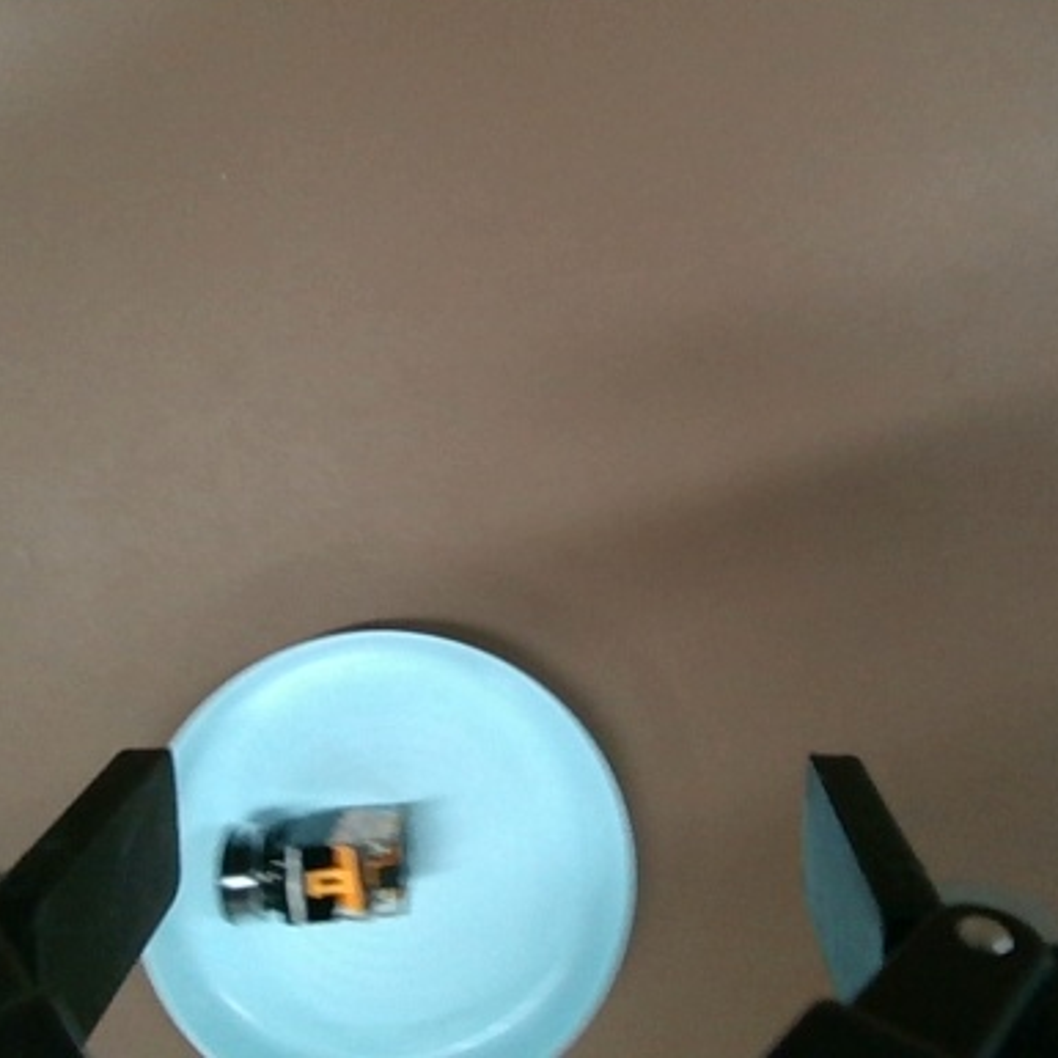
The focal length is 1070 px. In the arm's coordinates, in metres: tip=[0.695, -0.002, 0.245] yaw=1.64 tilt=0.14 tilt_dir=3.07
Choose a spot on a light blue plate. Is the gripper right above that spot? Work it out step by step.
Light blue plate: pixel (498, 963)
Where the gripper would land: (522, 601)
Error right in the picture ≈ -0.012 m
Error up in the picture ≈ -0.138 m
Picture right, in the arm's axes = (cos(yaw), sin(yaw)) = (cos(1.64), sin(1.64)) = (-0.069, 0.998)
Picture up, in the arm's axes = (-sin(yaw), cos(yaw)) = (-0.998, -0.069)
Move = error right * picture right + error up * picture up = -0.012 * (-0.069, 0.998) + (-0.138) * (-0.998, -0.069) = (0.139, -0.002) m
Goal = tip + move = (0.695, -0.002) + (0.139, -0.002) = (0.834, -0.004) m
Distance to move = sqrt(0.139^2 + (-0.002)^2) = 0.139 m
Lined up (within 0.02 m)? 0.139 >= 0.02, so no
